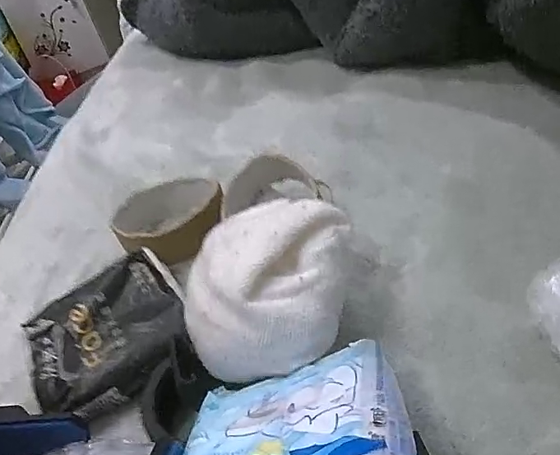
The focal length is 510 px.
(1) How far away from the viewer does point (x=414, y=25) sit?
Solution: It's 303 millimeters away.
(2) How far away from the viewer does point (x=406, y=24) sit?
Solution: It's 304 millimeters away.
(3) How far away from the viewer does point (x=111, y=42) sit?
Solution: It's 1660 millimeters away.
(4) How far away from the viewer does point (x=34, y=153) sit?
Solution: It's 1273 millimeters away.
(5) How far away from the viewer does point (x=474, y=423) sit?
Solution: It's 144 millimeters away.
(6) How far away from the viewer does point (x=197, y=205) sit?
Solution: It's 238 millimeters away.
